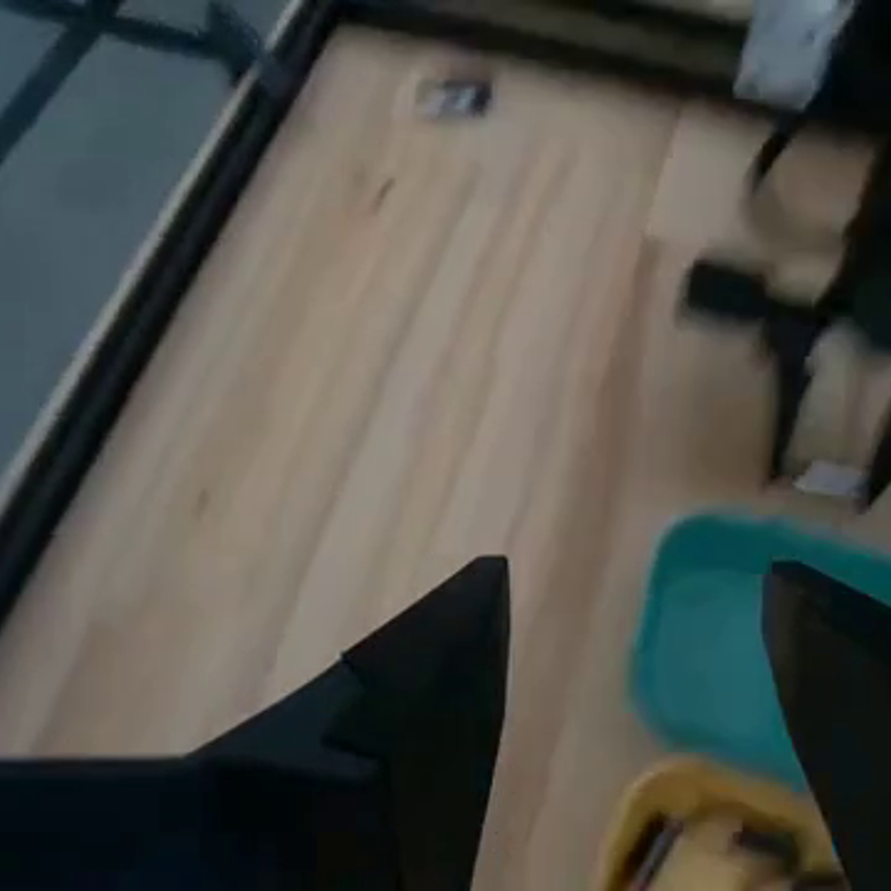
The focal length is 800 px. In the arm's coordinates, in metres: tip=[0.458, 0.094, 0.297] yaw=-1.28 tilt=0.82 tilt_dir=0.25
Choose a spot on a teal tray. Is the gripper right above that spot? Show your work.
Teal tray: at (706, 701)
Spot straight below the gripper: (557, 782)
Error right in the image ≈ 0.071 m
Error up in the image ≈ 0.035 m
Image right, in the arm's axes = (cos(yaw), sin(yaw)) = (cos(-1.28), sin(-1.28)) = (0.287, -0.958)
Image up, in the arm's axes = (-sin(yaw), cos(yaw)) = (0.958, 0.287)
Move = error right × image right + error up × image up = 0.071 × (0.287, -0.958) + 0.035 × (0.958, 0.287) = (0.054, -0.058) m
Goal = tip + move = (0.458, 0.094) + (0.054, -0.058) = (0.512, 0.036) m
Distance to move = √(0.054² + (-0.058)²) = 0.079 m
Lined up (within 0.02 m)? 0.079 ≥ 0.02, so no
